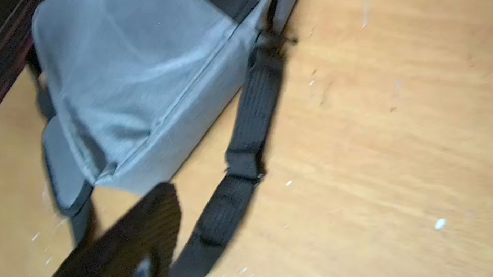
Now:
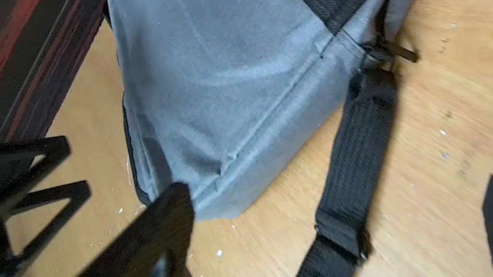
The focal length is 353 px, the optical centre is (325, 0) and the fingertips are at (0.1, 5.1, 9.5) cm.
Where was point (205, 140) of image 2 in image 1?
[137, 119]
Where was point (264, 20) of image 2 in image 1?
[187, 27]
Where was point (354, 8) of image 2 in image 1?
[252, 7]
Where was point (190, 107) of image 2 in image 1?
[123, 100]
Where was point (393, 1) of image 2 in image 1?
[279, 4]
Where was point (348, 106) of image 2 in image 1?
[248, 72]
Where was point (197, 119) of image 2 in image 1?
[130, 107]
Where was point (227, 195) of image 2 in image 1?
[155, 149]
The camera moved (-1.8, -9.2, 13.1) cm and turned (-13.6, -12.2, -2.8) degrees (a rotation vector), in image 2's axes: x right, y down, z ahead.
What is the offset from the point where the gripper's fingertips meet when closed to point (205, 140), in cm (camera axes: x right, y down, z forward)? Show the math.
Same point in image 1: (137, 119)
Lens distortion: small
With the camera's turn undone = (137, 119) rotated by (13.6, 12.2, 2.8) degrees = (228, 19)
Disparity in y = 19 - 140 = -121 px
Pixels from centre = 19 - 0 = 19 px
Depth = (focal length * move down - pixels from centre * move ahead) / disparity = (353 * (-9.2) - 19 * 13.1) / (-121) = (-3247.6 - 248.9) / (-121) = -3496.5 / (-121) = 28.9 cm
Right of the camera ≈ -9.8 cm
Down from the camera ≈ 10.8 cm
Offset = (right, down, depth) - fingertips = (-9.8, 10.8, 28.9) - (0.1, 5.1, 9.5) = (-9.9, 5.7, 19.4) cm
Is that point where the fingertips would close? no
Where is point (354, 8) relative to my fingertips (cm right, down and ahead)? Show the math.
Same point in image 1: (252, 7)
Lens distortion: small
With the camera's turn undone = (252, 7) rotated by (13.6, 12.2, 2.8) degrees = (329, -79)
Disparity in y = -79 - 8 = -87 px
Pixels from centre = -79 - 0 = -79 px
Depth = (focal length * move down - pixels from centre * move ahead) / disparity = (353 * (-9.2) - (-79) * 13.1) / (-87) = (-3247.6 - (-1034.9)) / (-87) = -2212.7 / (-87) = 25.4 cm
Right of the camera = (x - centre x) * depth / focal length = (354 - 325) * 25.4 / 353 = 2.1 cm
Down from the camera = (y - centre y) * depth / focal length = (8 - 0) * 25.4 / 353 = 0.6 cm
Offset = (right, down, depth) - fingertips = (2.1, 0.6, 25.4) - (0.1, 5.1, 9.5) = (2.0, -4.5, 15.9) cm
Is that point where the fingertips would close? no
